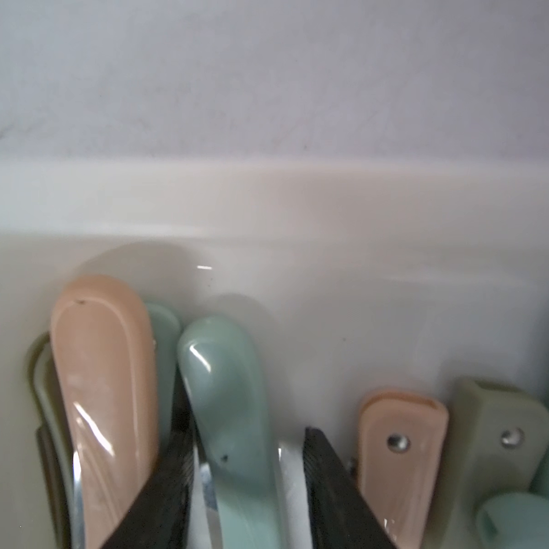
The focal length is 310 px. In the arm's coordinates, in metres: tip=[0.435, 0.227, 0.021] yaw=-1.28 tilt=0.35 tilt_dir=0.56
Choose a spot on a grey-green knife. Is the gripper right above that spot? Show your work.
Grey-green knife: at (223, 380)
Going straight down, the gripper lands at: (249, 450)
Offset right in the image ~ -0.006 m
Offset up in the image ~ 0.024 m
Image right, in the arm's axes = (cos(yaw), sin(yaw)) = (cos(-1.28), sin(-1.28)) = (0.287, -0.958)
Image up, in the arm's axes = (-sin(yaw), cos(yaw)) = (0.958, 0.287)
Move = offset right * image right + offset up * image up = -0.006 * (0.287, -0.958) + 0.024 * (0.958, 0.287) = (0.021, 0.013) m
New position = tip + move = (0.435, 0.227) + (0.021, 0.013) = (0.456, 0.240) m
Distance to move = sqrt(0.021**2 + 0.013**2) = 0.025 m
Lined up (within 0.02 m)? 0.025 >= 0.02, so no
